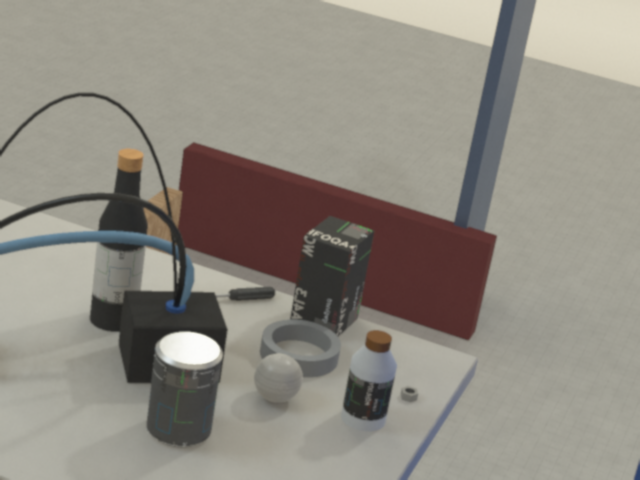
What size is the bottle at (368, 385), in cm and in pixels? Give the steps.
Physical span: about 12.0 cm
Endpoints: (360, 429), (380, 331)
Span in pixels = sqrt((380 - 360)^2 + (429 - 331)^2) = 100 px
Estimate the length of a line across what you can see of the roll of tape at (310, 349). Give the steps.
Physical span: about 9.8 cm
Endpoints: (261, 340), (338, 355)
Span in pixels = sqrt((338 - 261)^2 + (355 - 340)^2) = 78 px
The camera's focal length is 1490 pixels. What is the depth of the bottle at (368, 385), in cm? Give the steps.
Distance from the camera = focal length * physical span / span in pixels = 1490 * 12.0 / 100 = 178.8 cm
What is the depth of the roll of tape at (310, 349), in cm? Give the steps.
Distance from the camera = focal length * physical span / span in pixels = 1490 * 9.8 / 78 = 187.2 cm
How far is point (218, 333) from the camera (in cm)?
175.2
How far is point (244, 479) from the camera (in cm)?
162.1
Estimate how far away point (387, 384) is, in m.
1.722
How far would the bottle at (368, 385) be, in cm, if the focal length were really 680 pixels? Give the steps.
Distance from the camera = focal length * physical span / span in pixels = 680 * 12.0 / 100 = 81.6 cm
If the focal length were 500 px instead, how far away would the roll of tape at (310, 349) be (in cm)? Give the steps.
Distance from the camera = focal length * physical span / span in pixels = 500 * 9.8 / 78 = 62.8 cm
